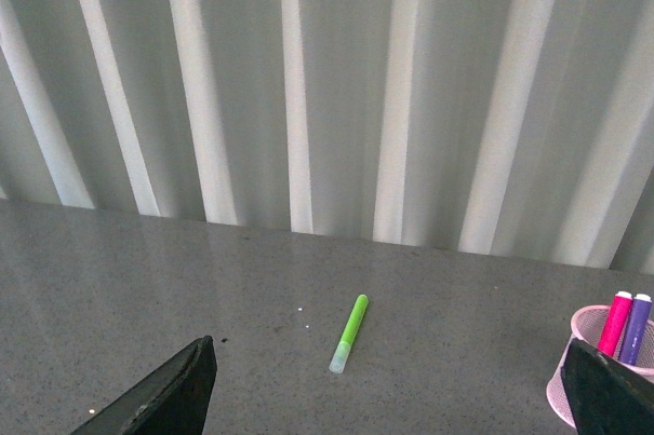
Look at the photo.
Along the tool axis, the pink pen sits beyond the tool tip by 23 cm.
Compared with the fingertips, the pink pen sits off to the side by 23 cm to the right.
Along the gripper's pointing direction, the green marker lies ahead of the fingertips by 30 cm.
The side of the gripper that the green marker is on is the left.
